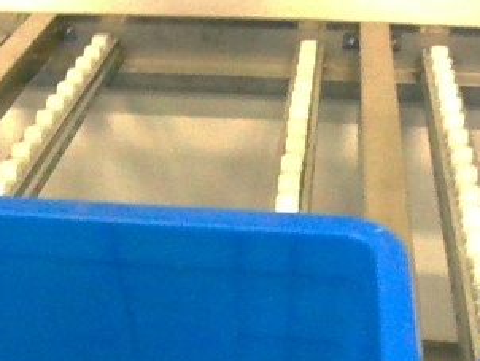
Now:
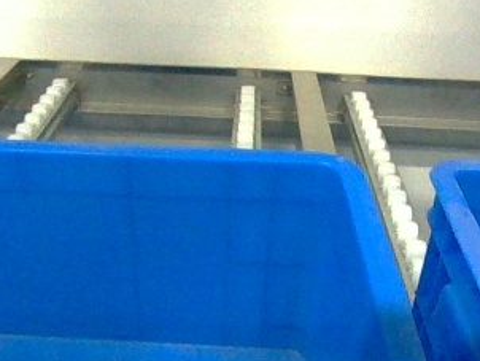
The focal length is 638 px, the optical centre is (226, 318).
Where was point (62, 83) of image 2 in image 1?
[103, 40]
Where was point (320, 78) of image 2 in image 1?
[394, 30]
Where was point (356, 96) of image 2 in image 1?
[436, 52]
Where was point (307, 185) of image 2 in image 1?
[335, 259]
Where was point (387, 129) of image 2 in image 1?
[468, 91]
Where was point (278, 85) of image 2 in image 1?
[345, 37]
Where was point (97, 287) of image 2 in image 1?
[93, 349]
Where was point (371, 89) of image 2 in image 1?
[454, 42]
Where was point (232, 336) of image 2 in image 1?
out of view
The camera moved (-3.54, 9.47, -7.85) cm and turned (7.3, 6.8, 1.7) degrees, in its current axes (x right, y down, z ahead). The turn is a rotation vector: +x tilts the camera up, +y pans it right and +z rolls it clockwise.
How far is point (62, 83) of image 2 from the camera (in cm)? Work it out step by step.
In image 1: (103, 40)
Lens distortion: small
Corrected for the turn = (103, 40) rotated by (-7.3, -6.8, -1.7) degrees = (23, 130)
Parallax in y = 130 - 83 = 47 px
Pixels from centre = 130 - 318 = -188 px
Depth = (focal length * move down - pixels from centre * move ahead) / parallax = (638 * 9.47 - (-188) * (-7.85)) / 47 = (6041.86 - 1475.8) / 47 = 4566.06 / 47 = 97.2 cm
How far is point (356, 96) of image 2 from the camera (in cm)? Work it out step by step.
In image 1: (436, 52)
Lens distortion: small
Corrected for the turn = (436, 52) rotated by (-7.3, -6.8, -1.7) degrees = (342, 145)
Parallax in y = 145 - 96 = 49 px
Pixels from centre = 145 - 318 = -173 px
Depth = (focal length * move down - pixels from centre * move ahead) / parallax = (638 * 9.47 - (-173) * (-7.85)) / 49 = (6041.86 - 1358.05) / 49 = 4683.81 / 49 = 95.6 cm
